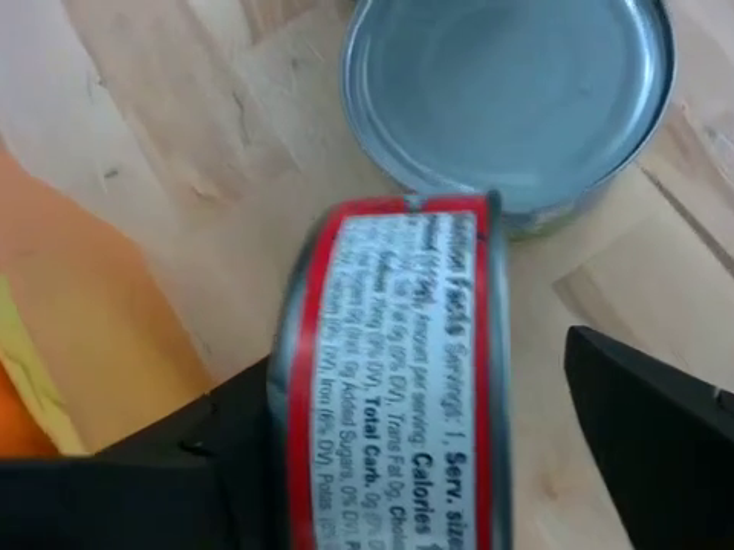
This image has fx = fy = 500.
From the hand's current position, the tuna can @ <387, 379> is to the left.
